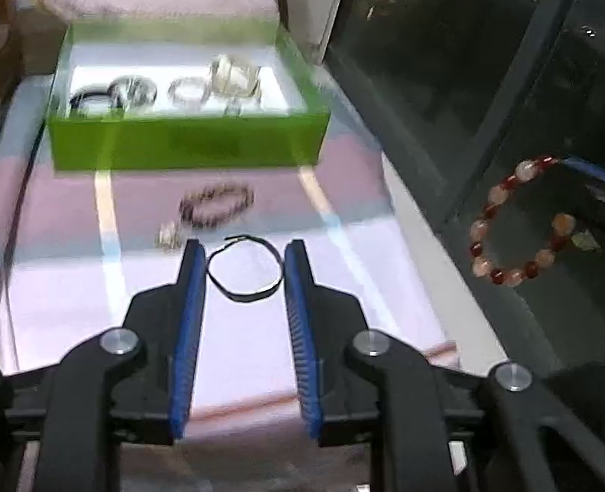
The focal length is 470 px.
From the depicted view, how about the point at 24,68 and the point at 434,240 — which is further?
the point at 434,240

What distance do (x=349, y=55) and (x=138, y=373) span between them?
1.514m

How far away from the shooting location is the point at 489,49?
0.920 meters

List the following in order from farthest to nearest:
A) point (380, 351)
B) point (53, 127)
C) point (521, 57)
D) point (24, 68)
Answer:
point (521, 57)
point (24, 68)
point (53, 127)
point (380, 351)

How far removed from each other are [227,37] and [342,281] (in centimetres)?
35.8

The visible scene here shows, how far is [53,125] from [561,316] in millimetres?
962

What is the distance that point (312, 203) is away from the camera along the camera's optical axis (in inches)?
18.54

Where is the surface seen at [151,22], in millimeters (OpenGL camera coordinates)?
(-186, 273, -512)

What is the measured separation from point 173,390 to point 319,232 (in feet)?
1.232

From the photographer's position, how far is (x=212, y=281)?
1.259 feet

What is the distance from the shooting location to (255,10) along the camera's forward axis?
0.596 meters

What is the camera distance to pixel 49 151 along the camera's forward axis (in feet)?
1.384

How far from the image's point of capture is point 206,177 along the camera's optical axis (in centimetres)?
45.6

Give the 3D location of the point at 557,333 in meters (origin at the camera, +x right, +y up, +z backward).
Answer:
(0.542, -0.215, -0.893)

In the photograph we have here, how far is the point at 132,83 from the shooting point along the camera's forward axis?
1.698 ft

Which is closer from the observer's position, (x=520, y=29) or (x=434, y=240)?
(x=520, y=29)

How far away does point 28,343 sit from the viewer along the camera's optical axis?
302 mm

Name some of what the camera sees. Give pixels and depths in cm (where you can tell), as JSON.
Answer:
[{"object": "dark bead bracelet", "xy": [217, 201]}, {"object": "green box", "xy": [189, 146], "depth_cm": 43.0}, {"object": "thin black band", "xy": [244, 272]}]
